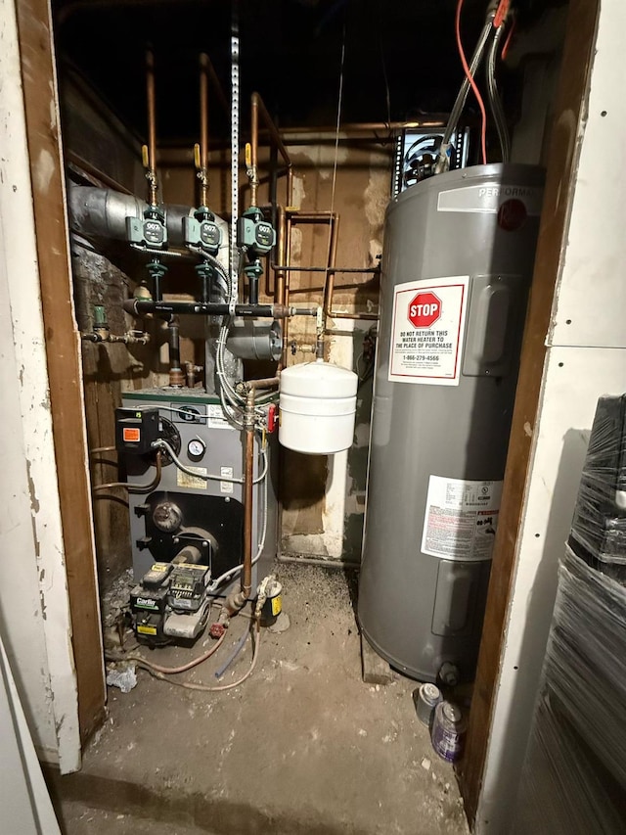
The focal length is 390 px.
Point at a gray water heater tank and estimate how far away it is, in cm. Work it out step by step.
Location: (444, 411)
Opposite edges: (417, 677), (471, 168)
Span in the image = √((471 − 417)² + (677 − 168)²) = 512 px
True span ≈ 146.6 cm
Distance from the camera = focal length × true span ÷ span in the image = 390 × 146.6 ÷ 512 = 111.7 cm
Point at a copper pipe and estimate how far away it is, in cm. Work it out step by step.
Location: (247, 493)
Opposite edges: (245, 599), (251, 388)
Span in the image = √((251 − 245)² + (599 − 388)²) = 211 px
True span ≈ 77.4 cm
Distance from the camera = focal length × true span ÷ span in the image = 390 × 77.4 ÷ 211 = 143.1 cm
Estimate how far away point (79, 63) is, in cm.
140.3
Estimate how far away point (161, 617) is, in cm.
132.6
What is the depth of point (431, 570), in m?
1.176
